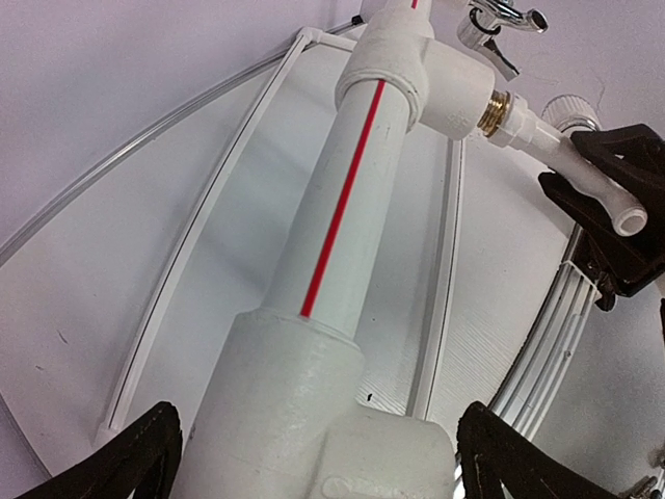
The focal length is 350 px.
Q1. In the left-right direction, how far is the chunky white pipe fitting at (302, 416) from the fingers? Tell me briefly.
A1. About 0.4 centimeters left, I think.

Q2. What's the horizontal offset of the small white plastic faucet at (566, 152) from the tool tip in this view? Tell me briefly.
A2. Roughly 11.5 centimeters right.

Q3. How far does the arm still need to advance before the fingertips are even with the small white plastic faucet at (566, 152)? Tell me briefly.
A3. 8.1 centimeters more.

